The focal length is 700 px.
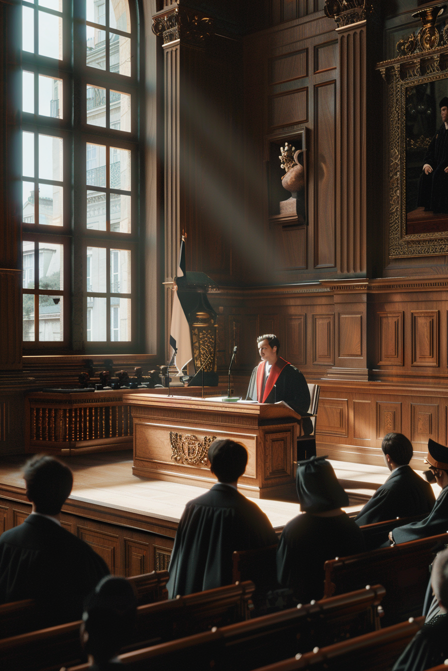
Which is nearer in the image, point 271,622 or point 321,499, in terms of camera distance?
point 271,622

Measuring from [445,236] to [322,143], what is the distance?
79.8 inches

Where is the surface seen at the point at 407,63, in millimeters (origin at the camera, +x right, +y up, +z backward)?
(1966, 2919, -7473)

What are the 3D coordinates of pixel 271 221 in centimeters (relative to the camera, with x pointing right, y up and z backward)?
(61, 147, -903)

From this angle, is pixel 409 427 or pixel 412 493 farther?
pixel 409 427

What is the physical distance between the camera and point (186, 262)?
874 cm

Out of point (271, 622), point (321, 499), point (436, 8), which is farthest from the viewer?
point (436, 8)

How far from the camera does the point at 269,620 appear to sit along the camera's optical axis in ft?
6.88

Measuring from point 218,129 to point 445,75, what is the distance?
3036mm

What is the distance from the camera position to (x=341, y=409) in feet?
25.7

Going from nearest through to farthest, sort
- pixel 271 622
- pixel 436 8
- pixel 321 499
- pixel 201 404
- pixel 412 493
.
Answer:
pixel 271 622 → pixel 321 499 → pixel 412 493 → pixel 201 404 → pixel 436 8

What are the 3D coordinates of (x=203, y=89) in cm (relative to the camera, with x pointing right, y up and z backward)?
(-26, 317, -899)

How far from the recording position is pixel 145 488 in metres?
5.82

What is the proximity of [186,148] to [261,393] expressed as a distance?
4017 millimetres

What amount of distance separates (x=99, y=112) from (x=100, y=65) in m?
0.59

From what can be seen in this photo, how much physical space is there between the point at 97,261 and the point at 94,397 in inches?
80.5

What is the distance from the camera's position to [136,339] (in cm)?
923

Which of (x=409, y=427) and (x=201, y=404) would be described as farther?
(x=409, y=427)

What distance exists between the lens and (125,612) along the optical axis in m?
1.33

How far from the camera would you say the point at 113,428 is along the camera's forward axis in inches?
312

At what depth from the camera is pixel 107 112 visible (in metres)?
9.00

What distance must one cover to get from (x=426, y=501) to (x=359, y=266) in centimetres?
446

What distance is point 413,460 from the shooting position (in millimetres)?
7129
